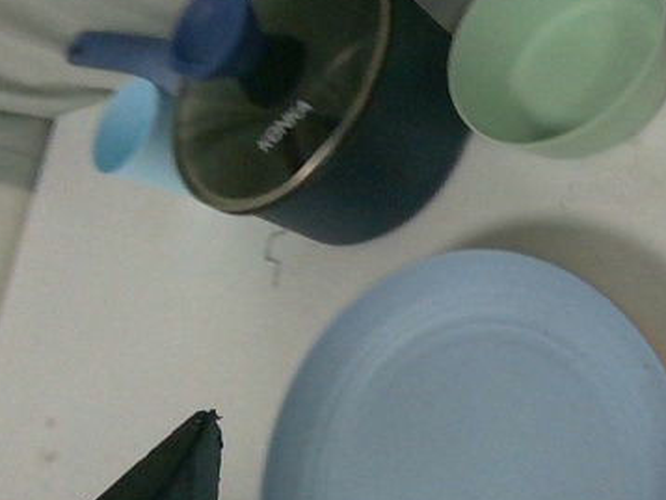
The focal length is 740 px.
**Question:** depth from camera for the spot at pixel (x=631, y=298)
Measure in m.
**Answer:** 0.325 m

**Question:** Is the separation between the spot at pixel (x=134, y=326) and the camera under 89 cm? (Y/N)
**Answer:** Y

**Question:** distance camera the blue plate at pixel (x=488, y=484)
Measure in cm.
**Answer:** 33.9 cm

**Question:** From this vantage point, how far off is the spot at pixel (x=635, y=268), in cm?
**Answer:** 32.7 cm

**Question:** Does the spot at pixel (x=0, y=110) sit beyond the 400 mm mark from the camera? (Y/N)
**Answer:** Y

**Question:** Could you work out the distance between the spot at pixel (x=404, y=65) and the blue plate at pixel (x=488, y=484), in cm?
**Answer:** 20.8 cm

